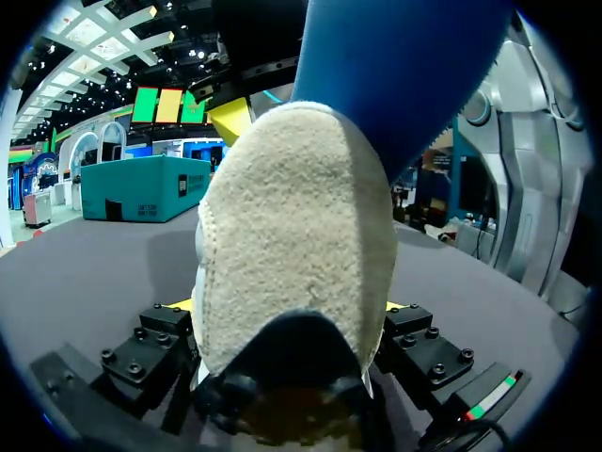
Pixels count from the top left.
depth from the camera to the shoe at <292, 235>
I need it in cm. Around 5.9 centimetres.
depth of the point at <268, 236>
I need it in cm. Around 5.9 centimetres.
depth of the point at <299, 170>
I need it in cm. Around 6.0 centimetres.
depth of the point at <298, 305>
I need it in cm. Around 5.6 centimetres.
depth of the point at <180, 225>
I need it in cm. Around 35.4 centimetres.
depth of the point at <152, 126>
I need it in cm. Around 390.4 centimetres.
